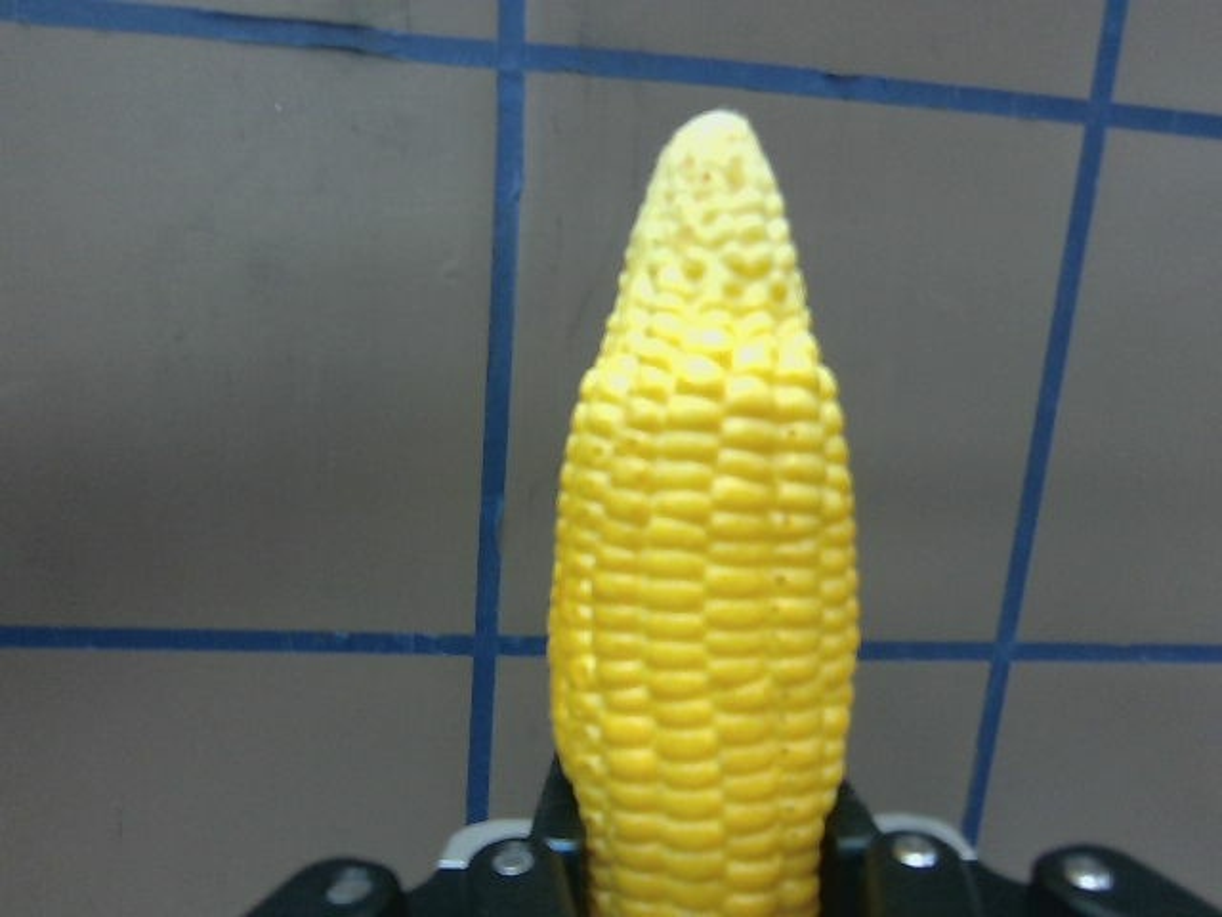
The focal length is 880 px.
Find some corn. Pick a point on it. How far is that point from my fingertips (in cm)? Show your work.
Where the fingertips would meet: at (684, 779), depth ≈ 16.0 cm
Corn: at (701, 629), depth ≈ 11.0 cm
Ahead = object depth − fingertip depth = 11.0 − 16.0 = -5.0 cm
Right of the fingertips ≈ -0.2 cm
Down from the fingertips ≈ -3.7 cm
Total distance = √(ahead² + right² + down²) = √((-5.0)² + (-0.2)² + (-3.7)²) = 6.2 cm
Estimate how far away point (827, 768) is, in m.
0.120
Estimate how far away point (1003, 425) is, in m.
0.382
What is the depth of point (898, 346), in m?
0.370
